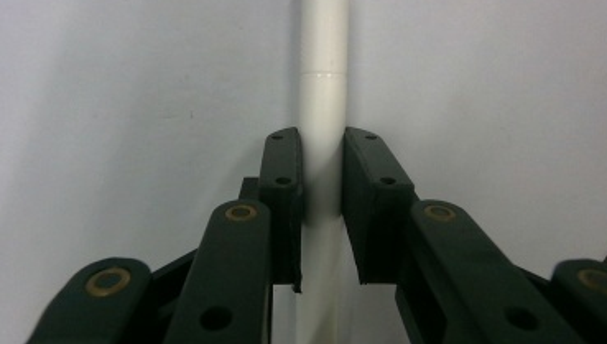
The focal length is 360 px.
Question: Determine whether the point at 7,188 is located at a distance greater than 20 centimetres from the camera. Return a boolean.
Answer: false

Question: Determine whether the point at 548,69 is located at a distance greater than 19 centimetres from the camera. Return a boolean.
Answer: false

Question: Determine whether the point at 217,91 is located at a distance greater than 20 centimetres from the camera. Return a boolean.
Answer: false

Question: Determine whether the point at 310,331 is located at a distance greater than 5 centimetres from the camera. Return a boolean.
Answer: true

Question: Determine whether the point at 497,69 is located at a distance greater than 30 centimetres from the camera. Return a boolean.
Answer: false

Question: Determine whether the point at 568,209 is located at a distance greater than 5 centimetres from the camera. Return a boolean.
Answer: true

